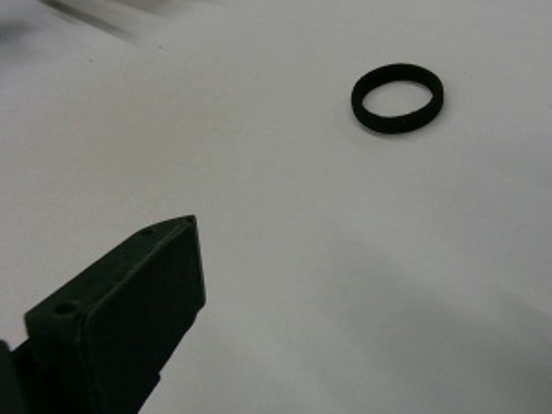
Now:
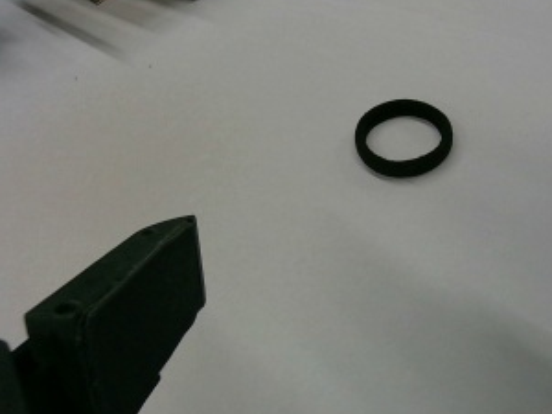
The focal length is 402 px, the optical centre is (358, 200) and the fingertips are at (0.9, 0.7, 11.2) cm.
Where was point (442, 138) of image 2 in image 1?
[433, 96]
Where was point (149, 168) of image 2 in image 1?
[158, 135]
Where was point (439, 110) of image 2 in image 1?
[431, 72]
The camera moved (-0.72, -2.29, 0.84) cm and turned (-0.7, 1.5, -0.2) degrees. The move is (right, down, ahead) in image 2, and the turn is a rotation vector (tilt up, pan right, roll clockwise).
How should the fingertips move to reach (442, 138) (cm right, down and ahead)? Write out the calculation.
In image 1: (433, 96)
Lens distortion: small
With the camera's turn undone = (433, 96) rotated by (0.7, -1.5, 0.2) degrees = (423, 91)
Shift in y = 91 - 138 = -47 px
Pixels from centre = 91 - 200 = -109 px
Depth = (focal length × move down - pixels from centre × move ahead) / shift = (402 × (-2.29) - (-109) × 0.84) / (-47) = (-920.58 - (-91.56)) / (-47) = -829.02 / (-47) = 17.6 cm
Right of the camera = (x - centre x) × depth / focal length = (442 - 358) × 17.6 / 402 = 3.7 cm
Down from the camera = (y - centre y) × depth / focal length = (138 - 200) × 17.6 / 402 = -2.7 cm
Offset = (right, down, depth) - fingertips = (3.7, -2.7, 17.6) - (0.9, 0.7, 11.2) = (2.8, -3.4, 6.4) cm
Would closing now pinch that exact spot? no
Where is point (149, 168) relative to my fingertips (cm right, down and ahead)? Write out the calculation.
In image 1: (158, 135)
Lens distortion: small
With the camera's turn undone = (158, 135) rotated by (0.7, -1.5, 0.2) degrees = (145, 128)
Shift in y = 128 - 168 = -40 px
Pixels from centre = 128 - 200 = -72 px
Depth = (focal length × move down - pixels from centre × move ahead) / shift = (402 × (-2.29) - (-72) × 0.84) / (-40) = (-920.58 - (-60.48)) / (-40) = -860.1 / (-40) = 21.5 cm
Right of the camera = (x - centre x) × depth / focal length = (149 - 358) × 21.5 / 402 = -11.2 cm
Down from the camera = (y - centre y) × depth / focal length = (168 - 200) × 21.5 / 402 = -1.7 cm
Offset = (right, down, depth) - fingertips = (-11.2, -1.7, 21.5) - (0.9, 0.7, 11.2) = (-12.1, -2.4, 10.3) cm
Would closing now pinch that exact spot? no
